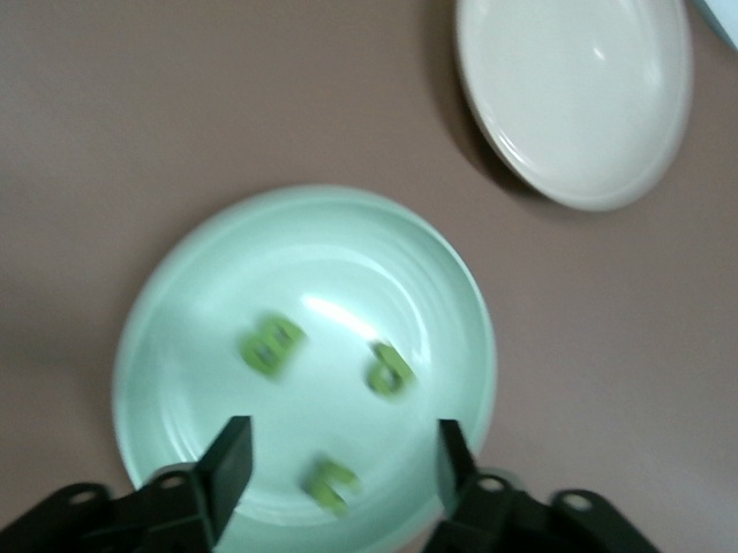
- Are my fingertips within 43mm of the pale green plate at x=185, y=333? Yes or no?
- no
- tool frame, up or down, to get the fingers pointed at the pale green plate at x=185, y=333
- up
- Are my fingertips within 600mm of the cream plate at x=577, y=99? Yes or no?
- yes
